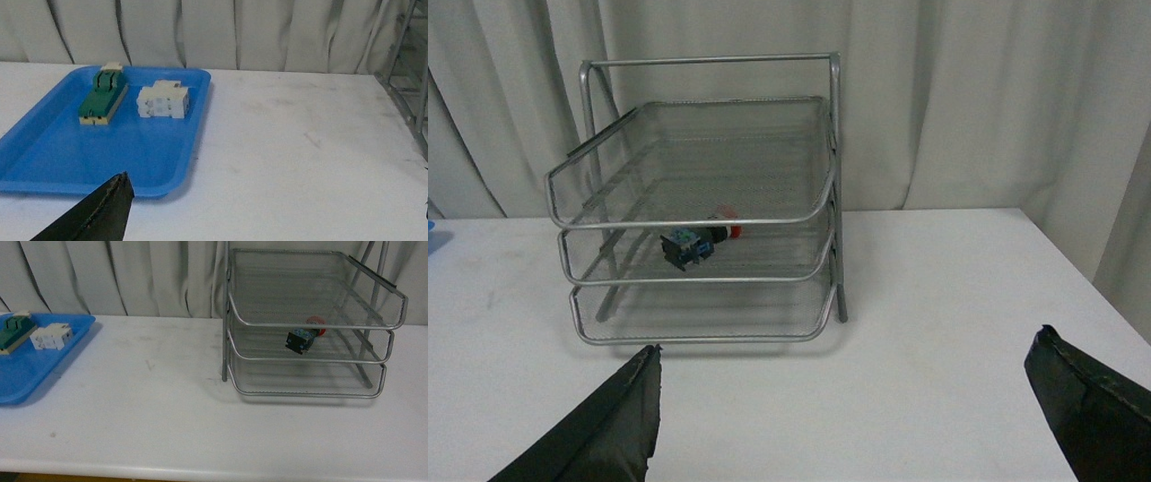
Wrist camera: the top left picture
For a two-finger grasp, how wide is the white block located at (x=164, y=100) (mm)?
83mm

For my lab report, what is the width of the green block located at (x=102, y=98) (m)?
0.055m

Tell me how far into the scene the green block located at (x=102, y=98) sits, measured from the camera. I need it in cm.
60.4cm

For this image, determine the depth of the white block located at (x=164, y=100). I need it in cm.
58.9cm

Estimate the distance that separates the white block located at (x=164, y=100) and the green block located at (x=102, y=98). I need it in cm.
10.6cm

